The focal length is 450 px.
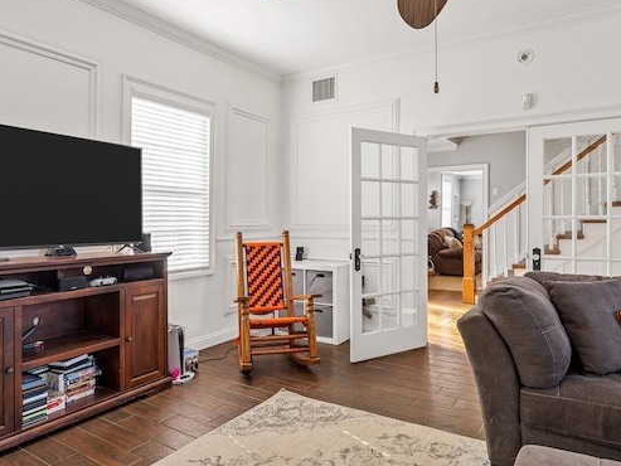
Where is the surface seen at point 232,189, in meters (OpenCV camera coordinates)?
(-0.78, -0.44, 4.53)

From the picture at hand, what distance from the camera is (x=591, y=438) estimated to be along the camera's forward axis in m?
1.83

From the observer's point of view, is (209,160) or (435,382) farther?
(209,160)

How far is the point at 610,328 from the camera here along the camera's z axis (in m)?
2.11

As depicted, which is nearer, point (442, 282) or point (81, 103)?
point (81, 103)

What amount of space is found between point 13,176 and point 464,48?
3.73 meters

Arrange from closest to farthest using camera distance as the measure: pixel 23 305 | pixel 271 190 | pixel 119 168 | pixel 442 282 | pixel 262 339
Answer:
1. pixel 23 305
2. pixel 119 168
3. pixel 262 339
4. pixel 271 190
5. pixel 442 282

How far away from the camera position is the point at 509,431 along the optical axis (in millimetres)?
1964

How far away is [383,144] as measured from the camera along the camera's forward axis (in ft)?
13.1

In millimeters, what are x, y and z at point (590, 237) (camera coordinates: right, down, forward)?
(2252, 33, 3584)

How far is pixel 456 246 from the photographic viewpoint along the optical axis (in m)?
8.69

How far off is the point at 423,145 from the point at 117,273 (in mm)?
2874

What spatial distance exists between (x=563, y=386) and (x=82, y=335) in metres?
2.79

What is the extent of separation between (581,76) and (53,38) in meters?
3.98

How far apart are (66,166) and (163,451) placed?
176 centimetres

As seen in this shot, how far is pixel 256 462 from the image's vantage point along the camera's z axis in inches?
88.7

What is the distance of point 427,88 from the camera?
4303mm

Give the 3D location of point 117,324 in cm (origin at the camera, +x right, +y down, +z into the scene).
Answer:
(-125, 59, 298)

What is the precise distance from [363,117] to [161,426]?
3.37m

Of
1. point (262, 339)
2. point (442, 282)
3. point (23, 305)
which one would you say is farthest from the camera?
point (442, 282)

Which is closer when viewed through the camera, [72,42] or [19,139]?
[19,139]

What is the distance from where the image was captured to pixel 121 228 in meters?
3.13

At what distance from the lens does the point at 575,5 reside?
11.3 feet
